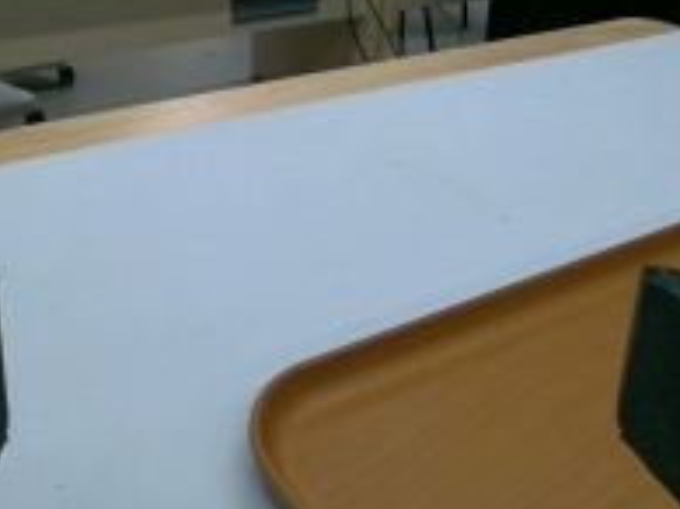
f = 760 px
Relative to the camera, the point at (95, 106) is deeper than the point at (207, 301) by 167.2 centimetres.
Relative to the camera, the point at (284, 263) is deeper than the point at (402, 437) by 8.3 centimetres.
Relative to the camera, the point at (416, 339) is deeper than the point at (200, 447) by 4.1 centimetres.
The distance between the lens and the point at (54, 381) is 24.6 centimetres.
